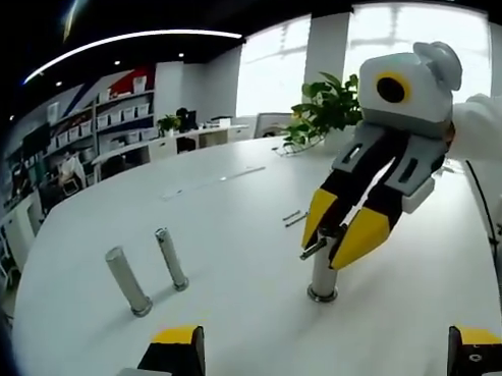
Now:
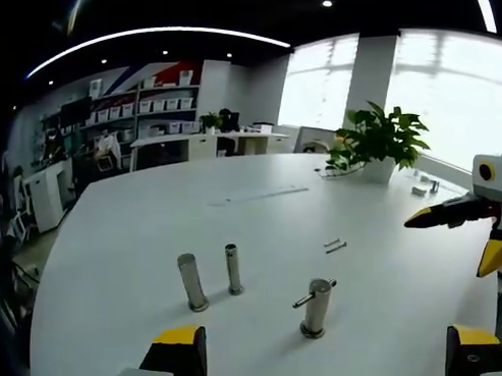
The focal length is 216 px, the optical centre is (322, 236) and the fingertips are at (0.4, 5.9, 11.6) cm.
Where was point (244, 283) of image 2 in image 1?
[188, 275]
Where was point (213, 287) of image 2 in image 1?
[157, 285]
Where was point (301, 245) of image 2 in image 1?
[258, 223]
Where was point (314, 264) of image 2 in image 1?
[272, 240]
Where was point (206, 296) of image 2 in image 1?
[148, 296]
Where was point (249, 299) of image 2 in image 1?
[197, 292]
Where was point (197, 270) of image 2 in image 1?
[129, 266]
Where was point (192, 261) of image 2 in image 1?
[122, 256]
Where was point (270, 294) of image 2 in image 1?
[221, 283]
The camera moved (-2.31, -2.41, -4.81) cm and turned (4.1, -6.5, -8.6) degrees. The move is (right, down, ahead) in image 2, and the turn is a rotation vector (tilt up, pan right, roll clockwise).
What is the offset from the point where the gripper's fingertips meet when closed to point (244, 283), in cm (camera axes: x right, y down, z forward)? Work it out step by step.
Match in image 1: (188, 275)
Lens distortion: too large to triangulate
Depth by eye ≈ 25.8 cm
Right of the camera ≈ -9.9 cm
Down from the camera ≈ 6.1 cm
From the fingertips = (right, down, depth) - fingertips = (-9.9, 6.1, 25.8) - (0.4, 5.9, 11.6) = (-10.3, 0.2, 14.2) cm
Between the fingers? no
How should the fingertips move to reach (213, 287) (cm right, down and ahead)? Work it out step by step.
Match in image 1: (157, 285)
Lens distortion: too large to triangulate
Depth by eye ≈ 23.9 cm
Right of the camera ≈ -13.6 cm
Down from the camera ≈ 6.5 cm
From the fingertips = (right, down, depth) - fingertips = (-13.6, 6.5, 23.9) - (0.4, 5.9, 11.6) = (-14.0, 0.6, 12.3) cm
Between the fingers? no
